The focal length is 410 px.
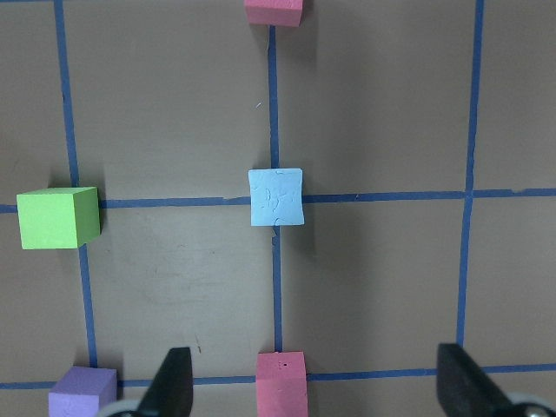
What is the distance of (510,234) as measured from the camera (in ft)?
1.70

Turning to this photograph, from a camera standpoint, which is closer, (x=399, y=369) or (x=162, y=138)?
(x=162, y=138)

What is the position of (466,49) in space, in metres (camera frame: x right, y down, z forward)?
(0.208, -0.180, 0.464)

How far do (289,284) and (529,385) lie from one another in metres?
0.37

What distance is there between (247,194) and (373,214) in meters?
0.16

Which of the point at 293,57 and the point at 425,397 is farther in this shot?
the point at 425,397

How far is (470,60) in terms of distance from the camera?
0.47 metres

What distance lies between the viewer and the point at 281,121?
47.9 cm

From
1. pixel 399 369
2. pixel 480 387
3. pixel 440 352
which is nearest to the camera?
pixel 480 387

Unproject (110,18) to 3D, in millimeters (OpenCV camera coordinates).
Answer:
(-193, -209, 448)

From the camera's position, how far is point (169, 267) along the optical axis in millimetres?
516

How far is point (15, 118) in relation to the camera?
1.541 ft

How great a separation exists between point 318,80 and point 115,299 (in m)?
0.37

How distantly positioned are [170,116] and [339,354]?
1.232 ft

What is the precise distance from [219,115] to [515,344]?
19.64 inches

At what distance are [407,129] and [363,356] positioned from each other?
1.006 ft

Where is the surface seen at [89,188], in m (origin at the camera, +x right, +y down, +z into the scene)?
(-0.228, -0.021, 0.472)

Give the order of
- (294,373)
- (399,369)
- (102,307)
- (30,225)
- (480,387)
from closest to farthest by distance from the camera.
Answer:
1. (480,387)
2. (30,225)
3. (294,373)
4. (102,307)
5. (399,369)

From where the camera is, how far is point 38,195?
432mm

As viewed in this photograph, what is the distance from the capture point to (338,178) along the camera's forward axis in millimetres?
497

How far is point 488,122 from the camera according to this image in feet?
1.59

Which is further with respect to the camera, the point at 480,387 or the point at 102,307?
the point at 102,307

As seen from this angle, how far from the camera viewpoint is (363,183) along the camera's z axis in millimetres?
499
